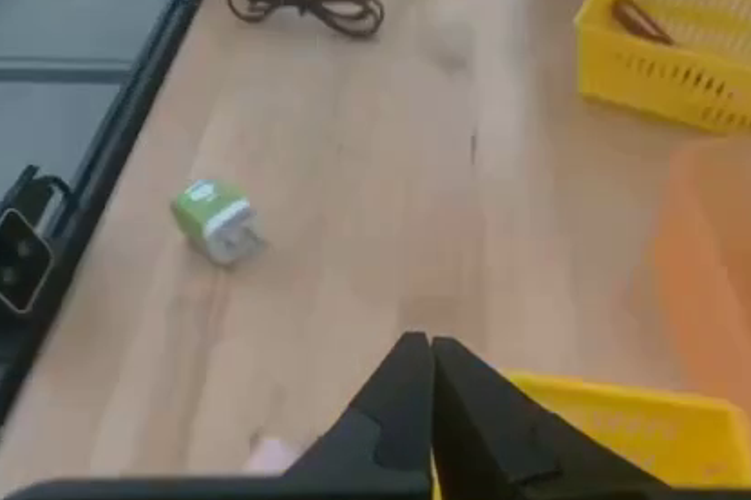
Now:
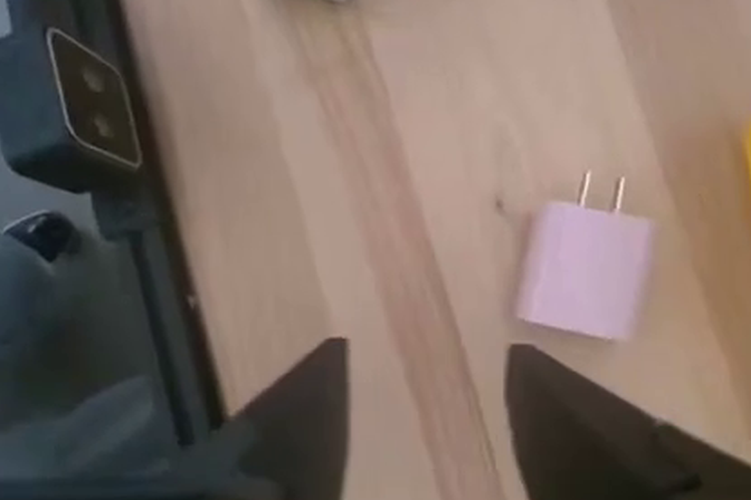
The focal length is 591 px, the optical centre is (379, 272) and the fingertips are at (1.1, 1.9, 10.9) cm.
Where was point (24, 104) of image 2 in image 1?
out of view
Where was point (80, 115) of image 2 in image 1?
out of view
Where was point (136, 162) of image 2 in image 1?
[22, 309]
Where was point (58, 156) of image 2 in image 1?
out of view
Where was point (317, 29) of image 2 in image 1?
[199, 279]
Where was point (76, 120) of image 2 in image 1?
out of view
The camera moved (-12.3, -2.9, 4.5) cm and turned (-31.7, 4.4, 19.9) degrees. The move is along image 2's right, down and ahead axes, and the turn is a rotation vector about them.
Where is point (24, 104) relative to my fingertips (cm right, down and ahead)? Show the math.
Match in image 1: out of view, so can't triangulate
Depth by eye ~ 18.5 cm
Right of the camera = (x - centre x) * depth / focal length = (24 - 379) * 18.5 / 591 = -11.1 cm
Down from the camera = (y - centre y) * depth / focal length = (104 - 272) * 18.5 / 591 = -5.3 cm
From the fingertips = (right, down, depth) - fingertips = (-11.1, -5.3, 18.5) - (1.1, 1.9, 10.9) = (-12.2, -7.2, 7.6) cm
Would closing now pinch that exact spot? no
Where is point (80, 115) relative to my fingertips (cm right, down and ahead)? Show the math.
Match in image 1: out of view, so can't triangulate
Depth by eye ~ 19.3 cm
Right of the camera = (x - centre x) * depth / focal length = (80 - 379) * 19.3 / 591 = -9.8 cm
Down from the camera = (y - centre y) * depth / focal length = (115 - 272) * 19.3 / 591 = -5.1 cm
From the fingertips = (right, down, depth) - fingertips = (-9.8, -5.1, 19.3) - (1.1, 1.9, 10.9) = (-10.9, -7.0, 8.4) cm
Would closing now pinch that exact spot? no
